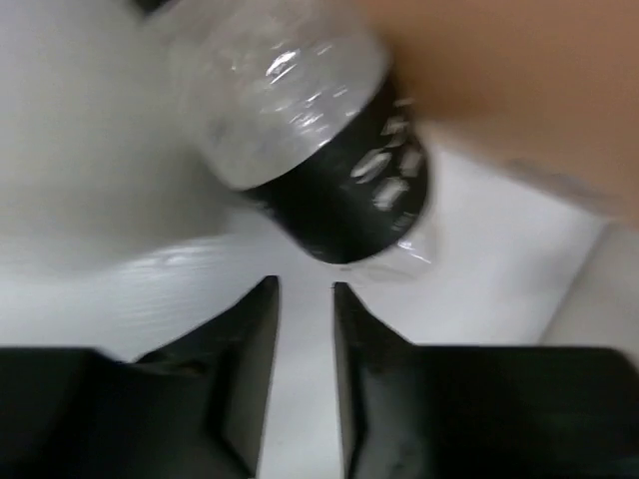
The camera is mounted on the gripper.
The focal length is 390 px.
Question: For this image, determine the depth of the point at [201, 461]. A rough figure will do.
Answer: About 7 cm

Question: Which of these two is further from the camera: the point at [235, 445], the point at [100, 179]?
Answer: The point at [100, 179]

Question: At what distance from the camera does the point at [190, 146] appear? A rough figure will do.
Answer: About 13 cm

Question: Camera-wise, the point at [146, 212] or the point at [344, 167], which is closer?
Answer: The point at [344, 167]

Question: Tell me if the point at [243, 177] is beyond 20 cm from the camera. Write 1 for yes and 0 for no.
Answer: 0

